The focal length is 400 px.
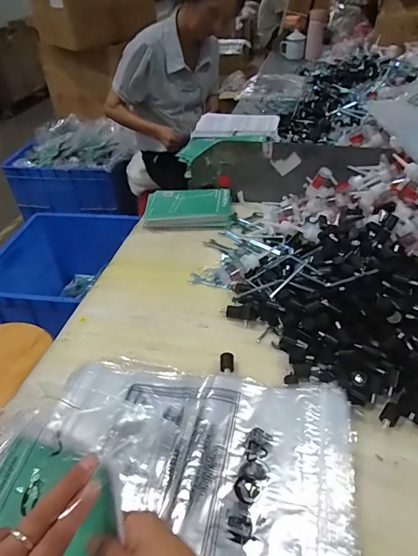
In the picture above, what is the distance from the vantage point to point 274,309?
62.1 centimetres

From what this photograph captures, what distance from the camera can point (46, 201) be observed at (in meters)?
2.08

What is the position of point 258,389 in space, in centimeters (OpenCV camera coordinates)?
(6.3, 14.3, 51.9)

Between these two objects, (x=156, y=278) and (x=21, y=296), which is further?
(x=21, y=296)

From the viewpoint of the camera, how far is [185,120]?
4.917 feet

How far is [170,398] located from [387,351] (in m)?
0.29

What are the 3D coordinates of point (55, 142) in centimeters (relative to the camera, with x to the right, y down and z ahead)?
(-79.9, -70.6, 209.6)

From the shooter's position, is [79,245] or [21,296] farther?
[79,245]

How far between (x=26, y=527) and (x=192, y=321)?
0.40m

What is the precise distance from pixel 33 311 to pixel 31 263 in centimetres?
39.0

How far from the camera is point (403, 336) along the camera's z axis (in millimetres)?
532

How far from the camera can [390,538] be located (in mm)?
416

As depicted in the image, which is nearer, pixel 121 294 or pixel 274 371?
pixel 274 371

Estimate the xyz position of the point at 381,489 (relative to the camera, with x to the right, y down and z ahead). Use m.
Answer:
(0.191, 0.235, 0.448)

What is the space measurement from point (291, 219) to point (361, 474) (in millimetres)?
471

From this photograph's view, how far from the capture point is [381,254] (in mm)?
631

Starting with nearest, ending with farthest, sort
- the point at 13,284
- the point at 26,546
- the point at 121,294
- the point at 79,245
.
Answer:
the point at 26,546 → the point at 121,294 → the point at 13,284 → the point at 79,245

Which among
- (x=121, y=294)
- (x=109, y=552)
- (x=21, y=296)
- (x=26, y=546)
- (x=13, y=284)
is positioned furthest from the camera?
(x=13, y=284)

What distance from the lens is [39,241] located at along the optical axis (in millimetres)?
1592

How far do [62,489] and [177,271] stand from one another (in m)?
0.50

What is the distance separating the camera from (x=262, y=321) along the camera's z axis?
0.62m

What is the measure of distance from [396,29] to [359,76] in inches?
17.68

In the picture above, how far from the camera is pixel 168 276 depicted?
749 millimetres
